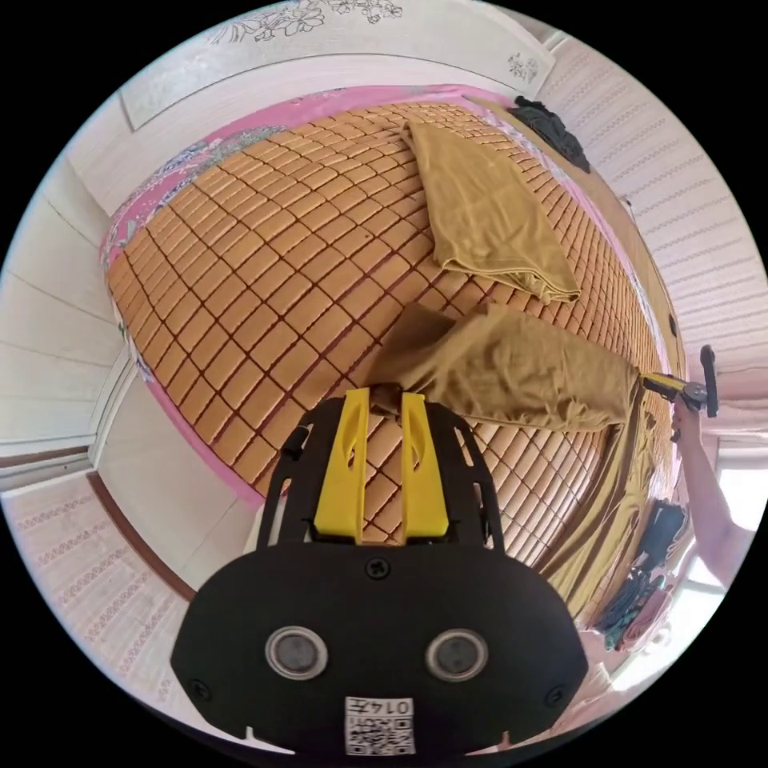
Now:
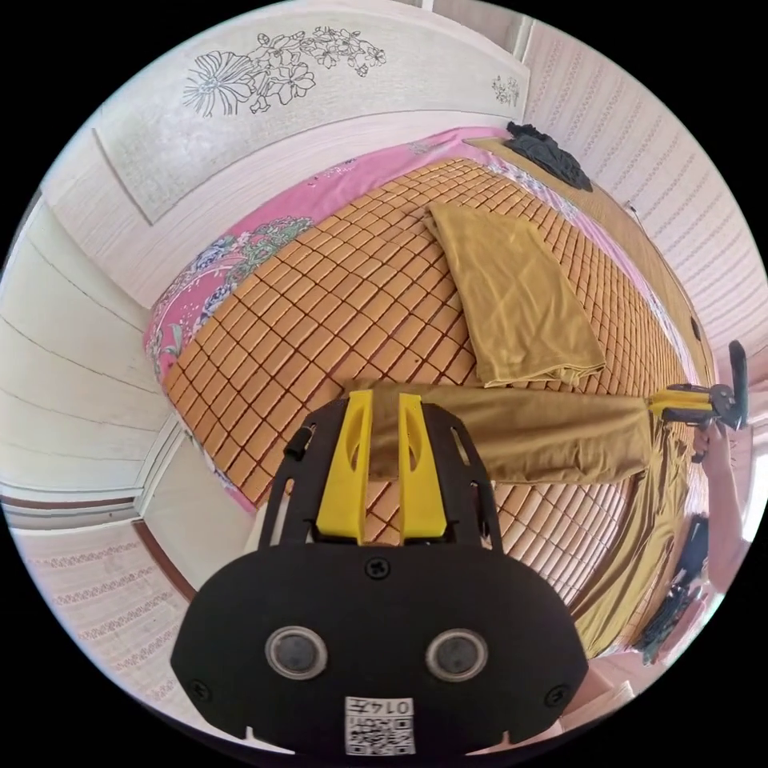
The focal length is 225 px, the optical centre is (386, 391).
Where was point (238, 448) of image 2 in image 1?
[158, 322]
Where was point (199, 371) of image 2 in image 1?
[141, 254]
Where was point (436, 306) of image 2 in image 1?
[398, 196]
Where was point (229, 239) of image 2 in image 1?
[201, 144]
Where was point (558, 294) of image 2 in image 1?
[533, 221]
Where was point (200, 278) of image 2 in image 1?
[164, 178]
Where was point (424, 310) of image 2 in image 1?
[384, 196]
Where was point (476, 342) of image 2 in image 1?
[436, 224]
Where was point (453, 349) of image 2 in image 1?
[410, 232]
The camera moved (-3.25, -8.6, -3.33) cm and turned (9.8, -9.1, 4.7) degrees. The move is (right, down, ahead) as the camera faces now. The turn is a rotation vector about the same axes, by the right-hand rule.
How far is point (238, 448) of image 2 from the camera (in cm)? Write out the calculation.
Match in image 1: (158, 322)
Lens distortion: too large to triangulate
Depth by eye ≈ 21.9 cm
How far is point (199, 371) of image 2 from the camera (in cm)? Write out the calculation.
Match in image 1: (141, 254)
Lens distortion: too large to triangulate
Depth by eye ≈ 23.6 cm
